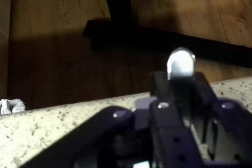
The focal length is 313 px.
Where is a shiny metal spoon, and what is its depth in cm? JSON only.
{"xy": [180, 63], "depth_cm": 15.7}
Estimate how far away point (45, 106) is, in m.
1.17
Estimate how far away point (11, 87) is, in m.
1.21
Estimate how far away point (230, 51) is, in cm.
112.5
